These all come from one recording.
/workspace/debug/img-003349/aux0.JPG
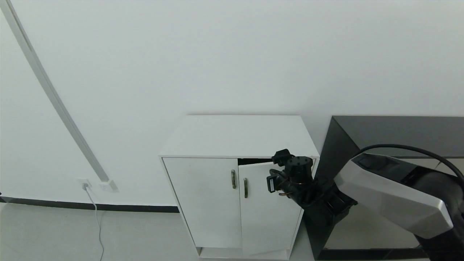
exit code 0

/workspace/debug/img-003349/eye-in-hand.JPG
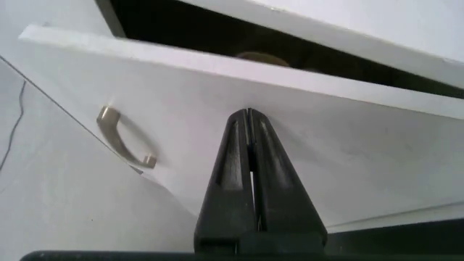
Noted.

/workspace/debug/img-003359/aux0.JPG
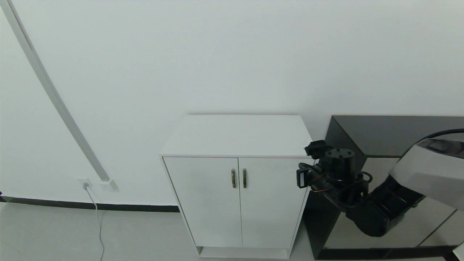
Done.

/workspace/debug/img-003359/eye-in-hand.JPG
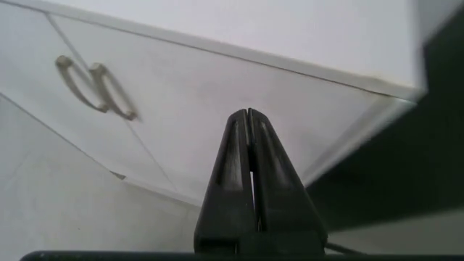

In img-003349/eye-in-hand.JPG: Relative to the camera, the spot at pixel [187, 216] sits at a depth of 854 mm.
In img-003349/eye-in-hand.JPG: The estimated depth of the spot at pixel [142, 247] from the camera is 819 mm.
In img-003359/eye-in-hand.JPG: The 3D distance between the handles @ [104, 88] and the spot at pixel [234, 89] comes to 192 mm.
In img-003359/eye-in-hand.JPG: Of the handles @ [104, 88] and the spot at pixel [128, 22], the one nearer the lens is the spot at pixel [128, 22].
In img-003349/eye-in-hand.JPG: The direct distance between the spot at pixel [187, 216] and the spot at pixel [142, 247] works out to 180 mm.
